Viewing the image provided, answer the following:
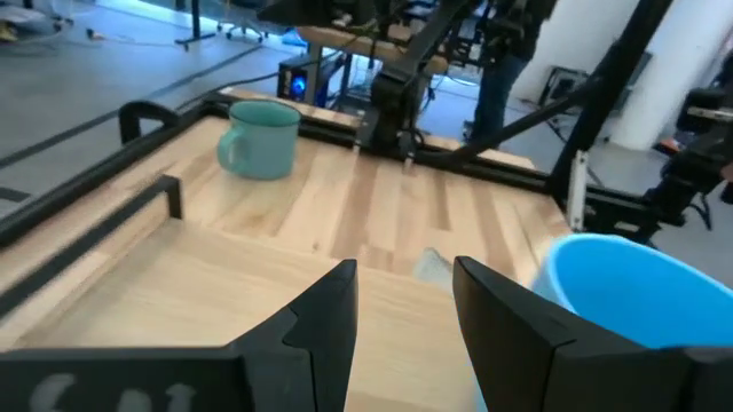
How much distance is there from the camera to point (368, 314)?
0.21 meters

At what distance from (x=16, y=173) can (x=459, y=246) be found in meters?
2.22

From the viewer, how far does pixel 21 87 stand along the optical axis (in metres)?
2.49

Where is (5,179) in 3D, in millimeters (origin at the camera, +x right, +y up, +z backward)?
(-1715, 145, -1728)

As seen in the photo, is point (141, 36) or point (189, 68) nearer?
point (189, 68)

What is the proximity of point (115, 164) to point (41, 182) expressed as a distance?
1.73 metres

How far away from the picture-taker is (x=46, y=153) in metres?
1.96

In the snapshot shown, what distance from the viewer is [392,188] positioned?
0.66 meters

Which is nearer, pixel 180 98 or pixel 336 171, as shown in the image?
pixel 336 171

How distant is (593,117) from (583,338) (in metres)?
0.75

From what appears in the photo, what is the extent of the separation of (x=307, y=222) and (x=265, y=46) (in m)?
4.93

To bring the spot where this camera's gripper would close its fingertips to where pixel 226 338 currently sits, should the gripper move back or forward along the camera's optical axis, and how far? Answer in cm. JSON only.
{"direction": "forward", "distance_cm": 7.3}

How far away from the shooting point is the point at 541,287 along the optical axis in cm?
13.5

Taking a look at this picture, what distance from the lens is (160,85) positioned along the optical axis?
3.02 m

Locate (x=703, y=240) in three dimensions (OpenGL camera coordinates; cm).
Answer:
(257.9, -24.0, -284.0)

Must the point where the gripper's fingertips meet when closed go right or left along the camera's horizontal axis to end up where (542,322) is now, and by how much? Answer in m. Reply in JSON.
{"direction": "right", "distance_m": 0.021}

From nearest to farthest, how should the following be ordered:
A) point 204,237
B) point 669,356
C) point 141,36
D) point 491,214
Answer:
point 669,356 < point 204,237 < point 491,214 < point 141,36

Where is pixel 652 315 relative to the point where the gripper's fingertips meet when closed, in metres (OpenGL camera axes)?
(0.118, -0.029, -0.057)

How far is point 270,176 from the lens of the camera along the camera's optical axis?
1.924ft

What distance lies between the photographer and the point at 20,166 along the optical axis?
182.2cm

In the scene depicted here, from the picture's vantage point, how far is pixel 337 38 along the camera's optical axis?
191.0 centimetres

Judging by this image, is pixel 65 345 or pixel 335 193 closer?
pixel 65 345

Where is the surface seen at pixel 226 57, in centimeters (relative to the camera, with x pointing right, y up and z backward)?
(-155.5, 164.3, -398.2)

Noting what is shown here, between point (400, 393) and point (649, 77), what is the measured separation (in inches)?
208.10

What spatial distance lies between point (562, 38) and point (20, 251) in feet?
16.92

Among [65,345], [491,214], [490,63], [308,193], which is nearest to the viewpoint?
[65,345]

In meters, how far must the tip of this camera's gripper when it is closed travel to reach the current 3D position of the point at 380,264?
0.37
